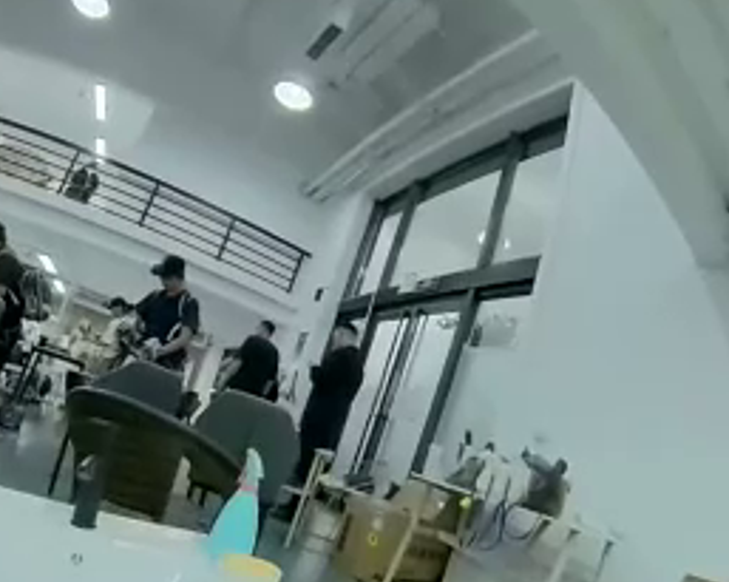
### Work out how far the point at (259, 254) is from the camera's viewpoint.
Roughly 6.450 meters.

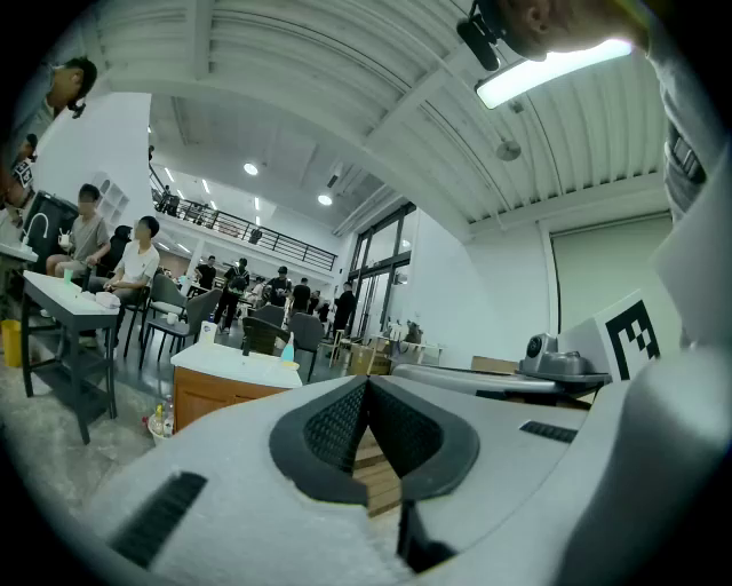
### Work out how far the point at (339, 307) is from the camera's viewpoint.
Roughly 3.656 meters.

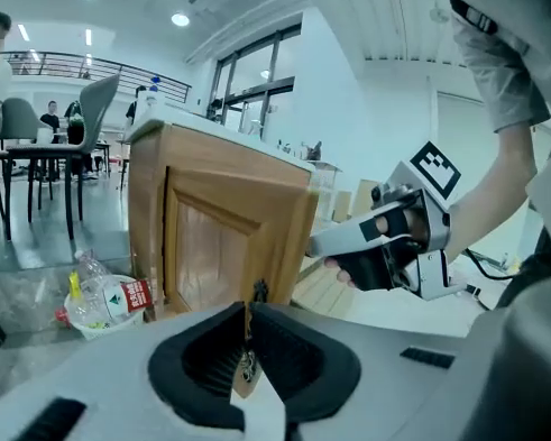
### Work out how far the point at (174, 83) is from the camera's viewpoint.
Roughly 4.093 meters.

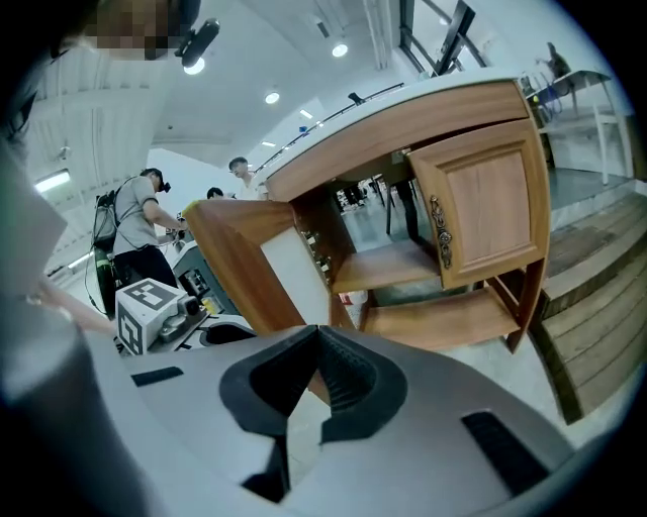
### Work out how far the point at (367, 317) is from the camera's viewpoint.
Roughly 0.629 meters.

